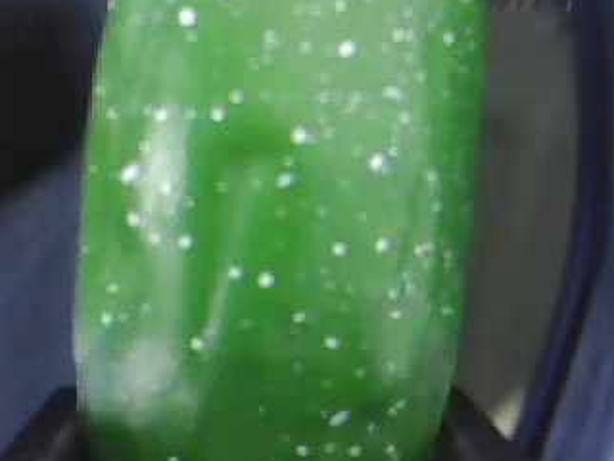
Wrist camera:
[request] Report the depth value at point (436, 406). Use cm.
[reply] 10.4
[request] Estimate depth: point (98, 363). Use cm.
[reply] 10.2
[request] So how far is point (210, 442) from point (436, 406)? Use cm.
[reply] 2.6
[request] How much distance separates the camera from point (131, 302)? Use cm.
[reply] 9.8
